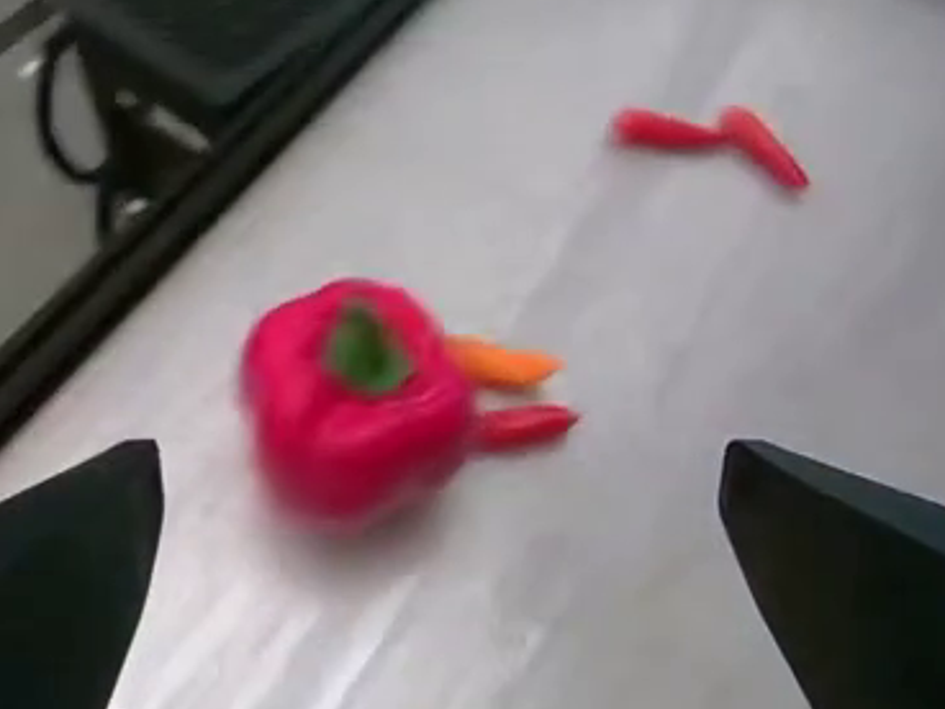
- Quick one: is the red pepper at (358, 394) under 100mm wide?
- Yes
- Work out whether the red chili at (740, 124) or the red pepper at (358, 394) is the more distant one. Use a full sentence.
- Between the red chili at (740, 124) and the red pepper at (358, 394), the more distant from the lens is the red chili.
- How far is the red pepper at (358, 394) to the red chili at (740, 124) (millimeters)? Use a full sentence.
- The distance of the red pepper at (358, 394) from the red chili at (740, 124) is about 275mm.
